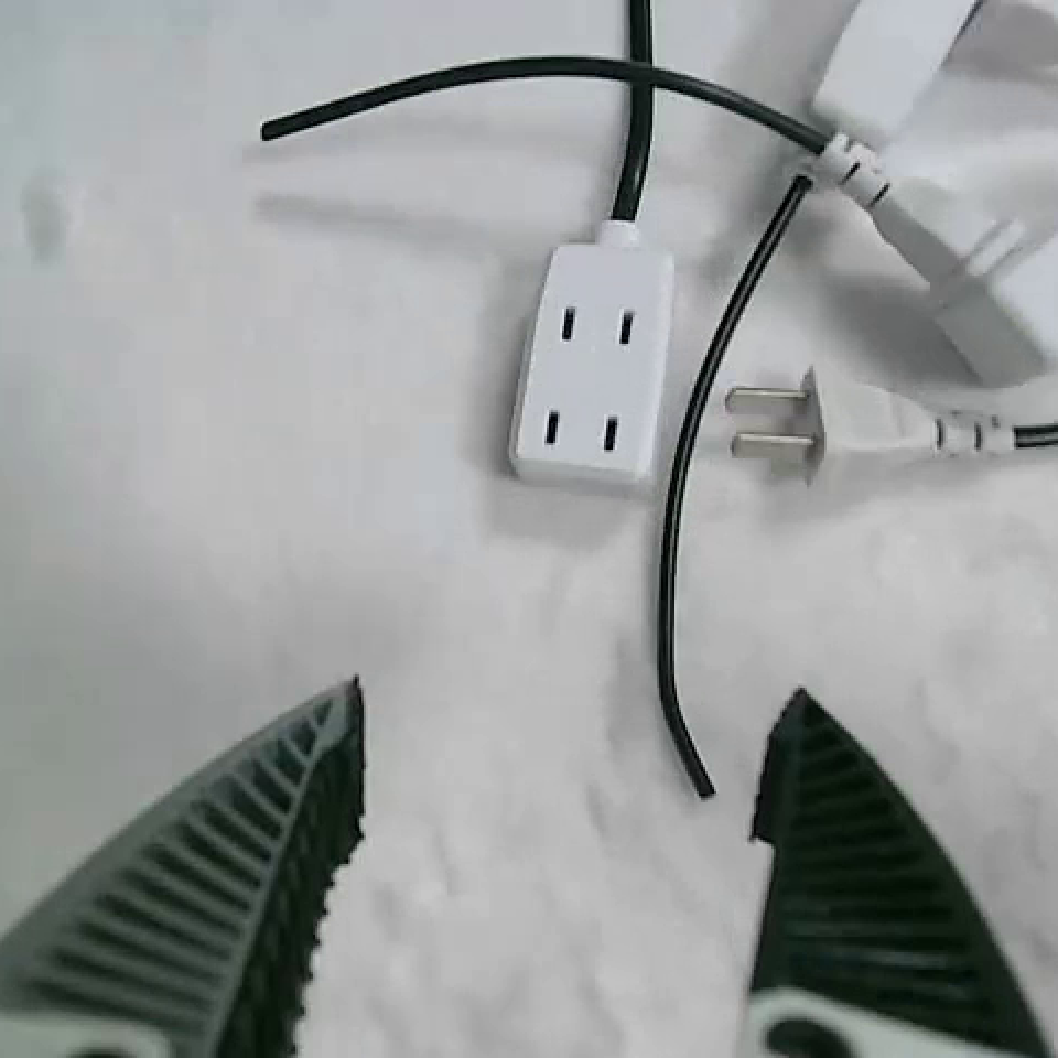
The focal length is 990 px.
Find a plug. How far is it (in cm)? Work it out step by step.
Location: (598, 351)
Edges: (578, 484), (610, 222)
Apparent size = √((610 - 578)² + (484 - 222)²) = 264 px
Physical size ≈ 5.9 cm
Depth = focal length × physical size / apparent size = 990 × 5.9 / 264 = 22.1 cm
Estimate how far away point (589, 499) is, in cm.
21.7
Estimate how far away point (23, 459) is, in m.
0.255
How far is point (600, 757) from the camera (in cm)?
21.0
